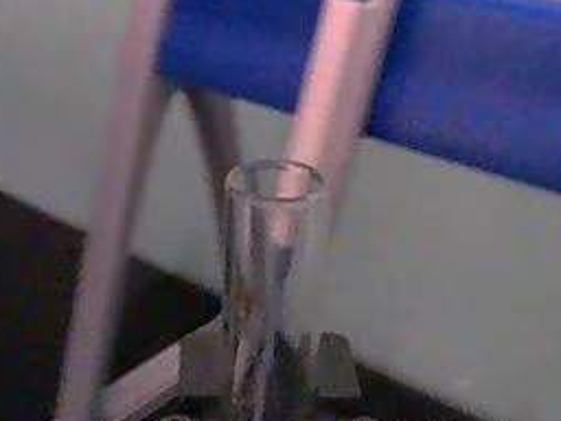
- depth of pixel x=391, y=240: 53 centimeters
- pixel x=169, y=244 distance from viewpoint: 65 centimeters
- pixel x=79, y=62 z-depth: 65 centimeters
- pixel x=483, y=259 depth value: 50 centimeters
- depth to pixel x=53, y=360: 55 centimeters
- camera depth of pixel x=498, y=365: 51 centimeters
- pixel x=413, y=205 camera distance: 51 centimeters
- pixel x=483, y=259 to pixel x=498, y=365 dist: 6 centimeters
